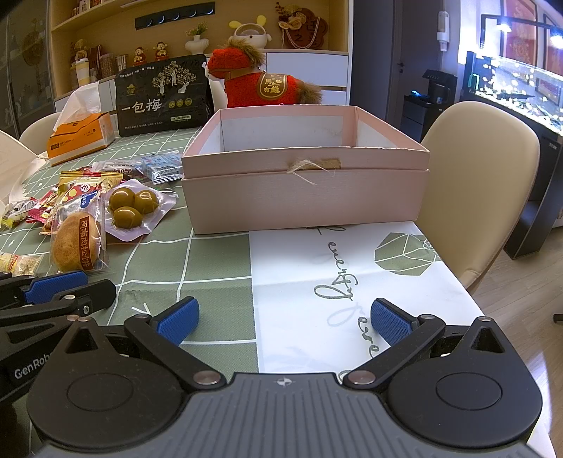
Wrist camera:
[request] Depth check: is the point at <441, 247> in front of the point at <196, 212> from the camera's point of view? True or false?
[reply] False.
[request] Locate any box and estimate the distance from the camera (inches).
[reply] <303, 197>, 7.8 inches
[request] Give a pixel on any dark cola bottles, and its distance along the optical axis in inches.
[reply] No dark cola bottles in view.
